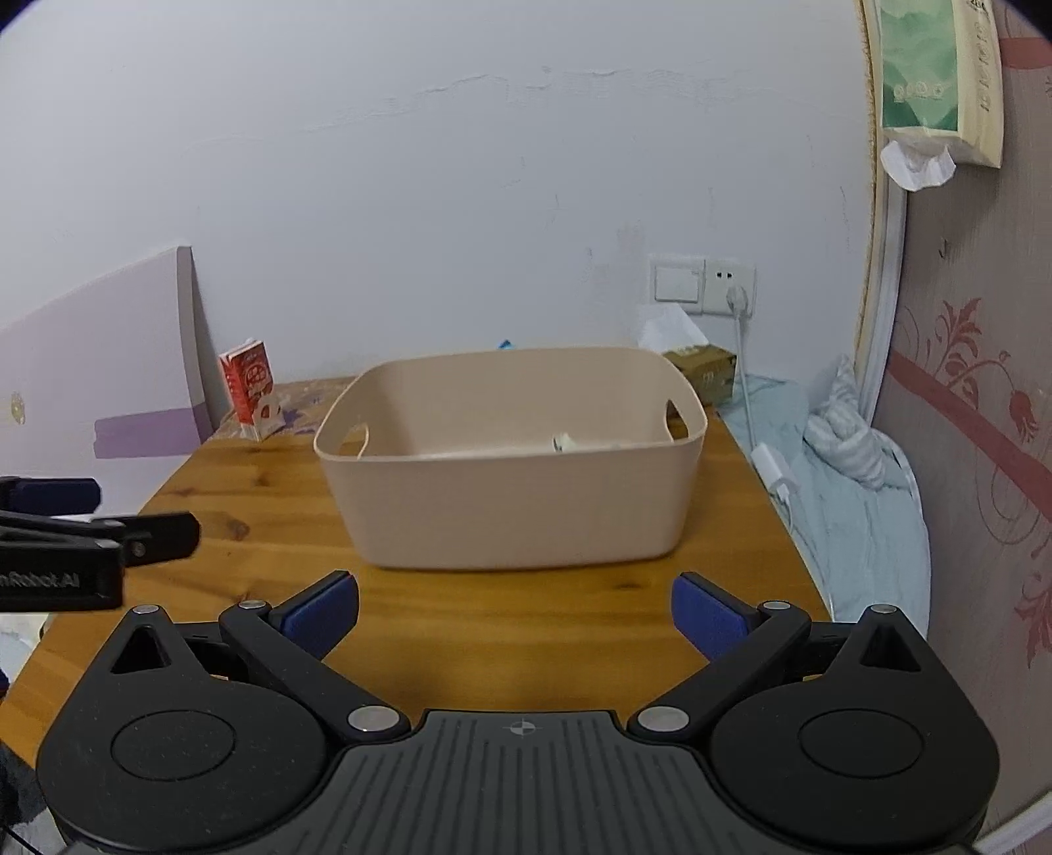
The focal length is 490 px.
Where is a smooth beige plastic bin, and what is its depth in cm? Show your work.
Pixel: (458, 476)
Endpoints: (322, 466), (699, 451)
Span in the image = sqrt((699 - 322)^2 + (466 - 451)^2) = 377 px
Real span: about 26.5 cm
Depth = focal length * real span / span in the image = 490 * 26.5 / 377 = 34.4 cm
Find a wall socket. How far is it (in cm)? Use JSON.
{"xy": [721, 271], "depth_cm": 66.9}
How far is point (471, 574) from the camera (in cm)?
38.9
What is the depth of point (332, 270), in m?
0.708
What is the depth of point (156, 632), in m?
0.067
